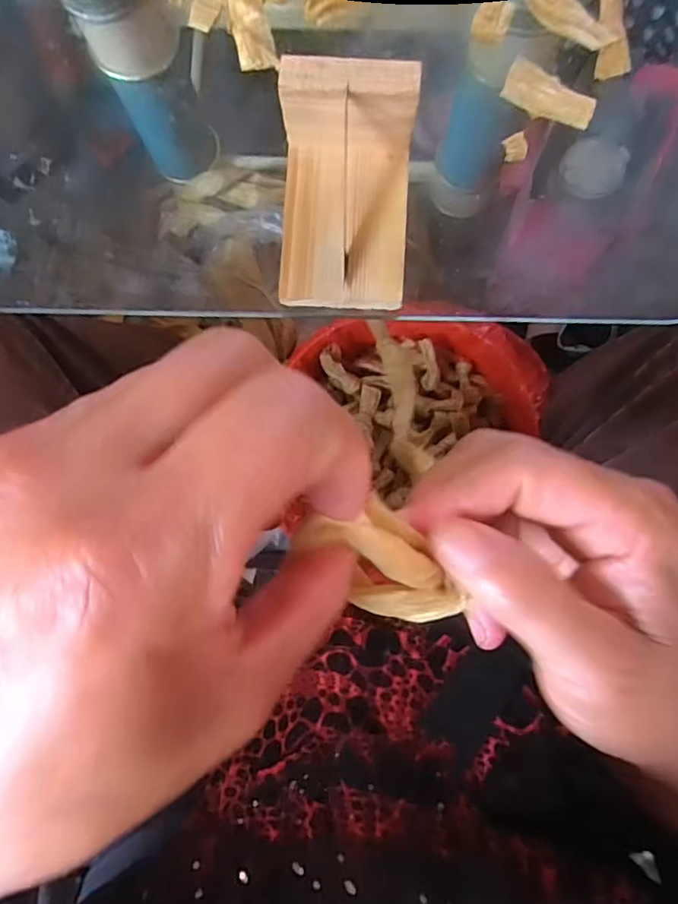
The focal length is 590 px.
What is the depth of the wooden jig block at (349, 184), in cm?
32.8
